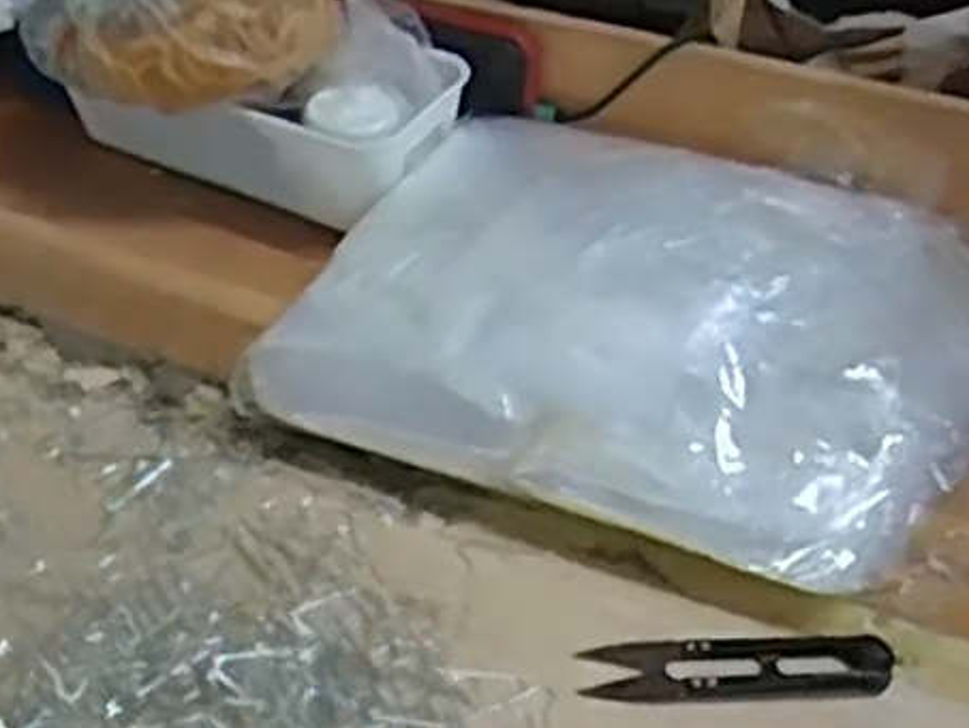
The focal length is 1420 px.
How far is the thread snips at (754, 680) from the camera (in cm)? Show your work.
Endpoints: (576, 658), (891, 648)
Physical size ~ 10.8 cm
Size in pixels = sqrt((891 - 576)**2 + (658 - 648)**2) = 315 px
Distance from the camera = focal length * physical size / size in pixels = 1420 * 10.8 / 315 = 48.7 cm
